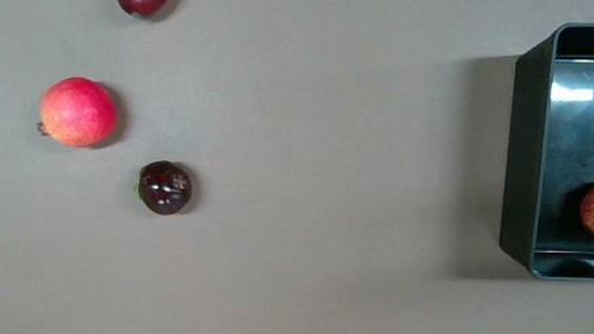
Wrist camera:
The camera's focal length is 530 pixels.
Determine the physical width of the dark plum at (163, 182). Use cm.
6.1 centimetres

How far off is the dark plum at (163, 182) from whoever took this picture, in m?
0.579 metres

